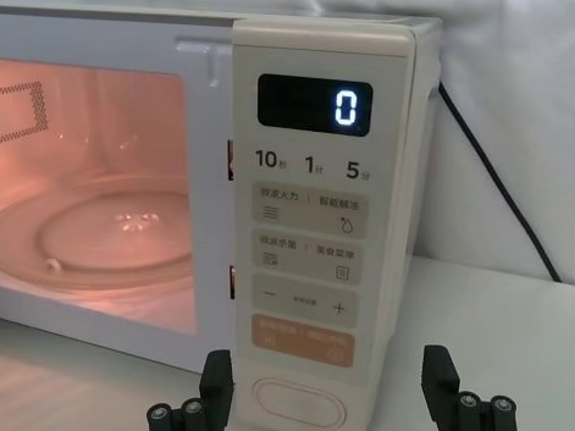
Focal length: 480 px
Comparing the pill-shaped button and the display, the smaller distance from the camera belongs to the display.
The estimated width of the display is 23 millimetres.
The true length of the display, not its pixel size, is 53 millimetres.
In the real world, the longest dimension of the pill-shaped button is about 58 millimetres.
